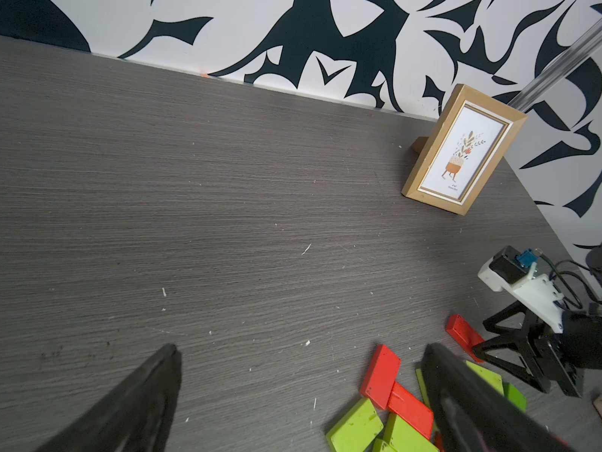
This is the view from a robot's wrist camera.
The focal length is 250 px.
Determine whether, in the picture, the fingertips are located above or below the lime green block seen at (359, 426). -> above
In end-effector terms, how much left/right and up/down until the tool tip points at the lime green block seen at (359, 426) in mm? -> 67 millimetres right; 222 millimetres down
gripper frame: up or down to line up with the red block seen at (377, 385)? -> down
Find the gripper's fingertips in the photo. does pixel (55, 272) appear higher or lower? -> higher
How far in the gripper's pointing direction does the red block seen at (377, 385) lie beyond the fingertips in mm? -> ~119 millimetres
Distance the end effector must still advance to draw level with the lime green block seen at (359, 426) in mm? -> ~84 millimetres
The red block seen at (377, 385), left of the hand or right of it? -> right
